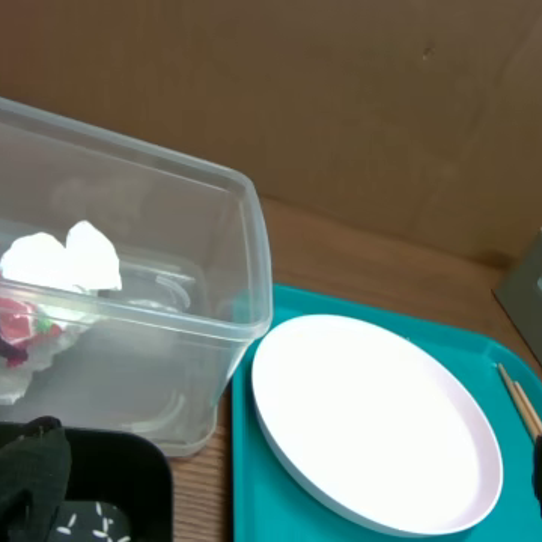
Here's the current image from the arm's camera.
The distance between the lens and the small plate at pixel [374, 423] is 34.6 cm.
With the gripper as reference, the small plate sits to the right.
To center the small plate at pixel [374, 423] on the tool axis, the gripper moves 5.0 cm right and 17.6 cm down.
